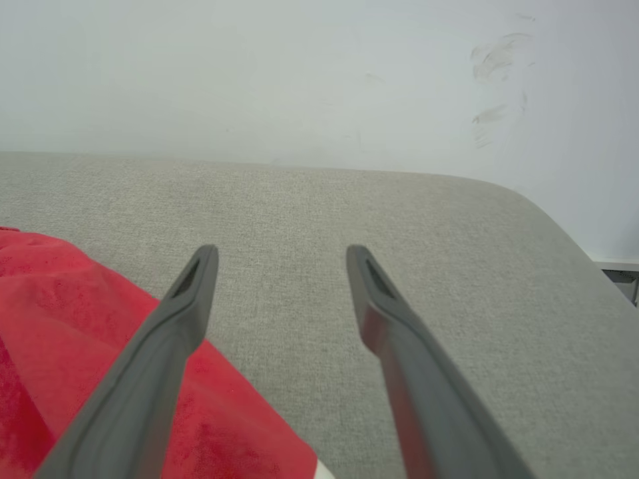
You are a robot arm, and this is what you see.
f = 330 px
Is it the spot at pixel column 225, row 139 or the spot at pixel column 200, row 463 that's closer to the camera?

spot at pixel column 200, row 463

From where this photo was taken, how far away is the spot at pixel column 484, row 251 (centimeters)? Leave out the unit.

30.9

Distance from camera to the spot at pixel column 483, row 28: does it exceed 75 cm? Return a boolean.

false

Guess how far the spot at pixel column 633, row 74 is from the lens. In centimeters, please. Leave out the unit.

53.6

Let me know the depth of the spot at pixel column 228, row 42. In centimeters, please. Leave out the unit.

46.4

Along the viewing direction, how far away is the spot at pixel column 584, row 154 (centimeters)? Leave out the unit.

62.2

